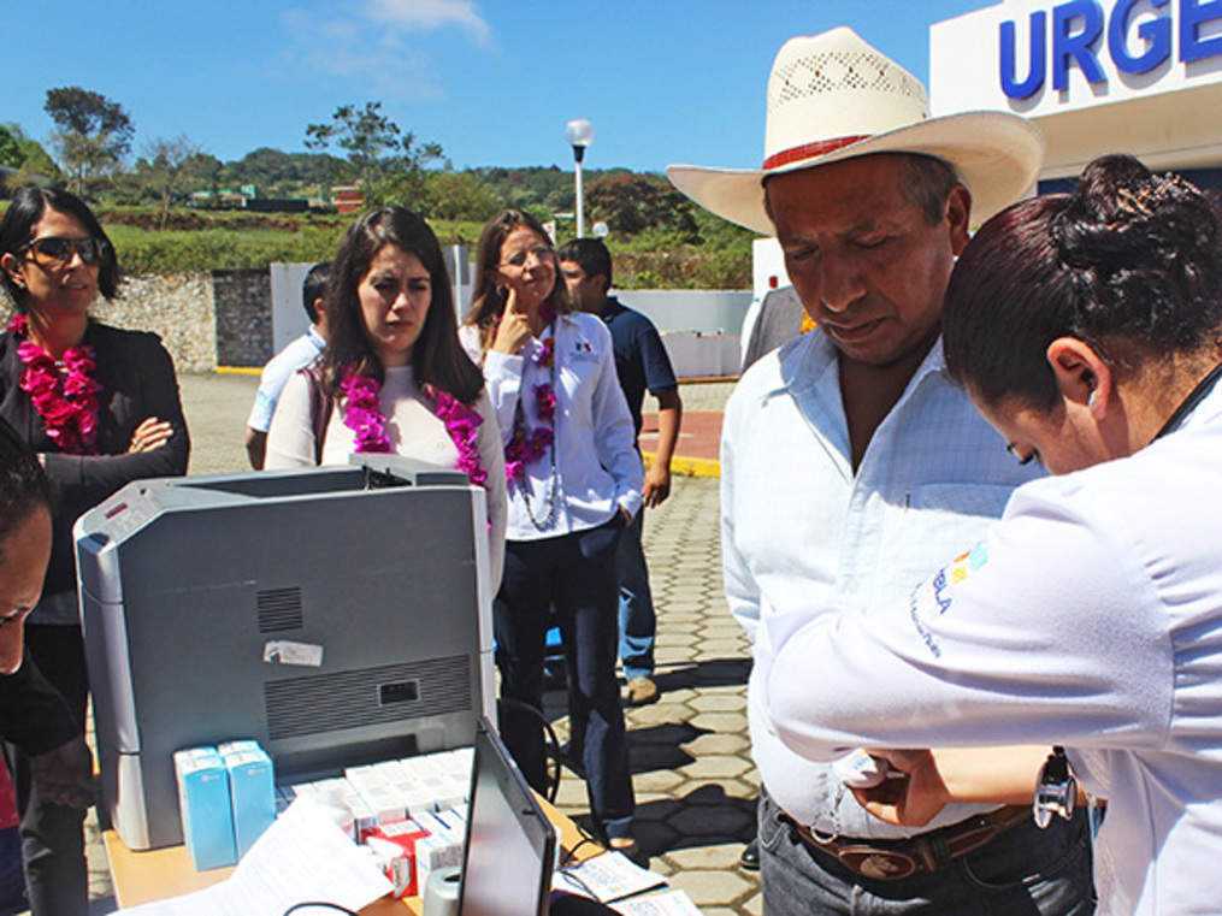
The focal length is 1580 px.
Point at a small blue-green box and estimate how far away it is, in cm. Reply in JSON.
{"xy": [206, 808], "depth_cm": 155.6}
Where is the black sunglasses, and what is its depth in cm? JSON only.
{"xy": [66, 249], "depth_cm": 215.6}
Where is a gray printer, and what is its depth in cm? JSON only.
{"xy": [279, 625], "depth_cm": 160.5}
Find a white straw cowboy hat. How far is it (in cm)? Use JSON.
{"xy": [865, 122], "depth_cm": 153.6}
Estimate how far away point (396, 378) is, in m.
2.188
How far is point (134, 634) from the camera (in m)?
1.560
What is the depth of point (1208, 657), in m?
1.085
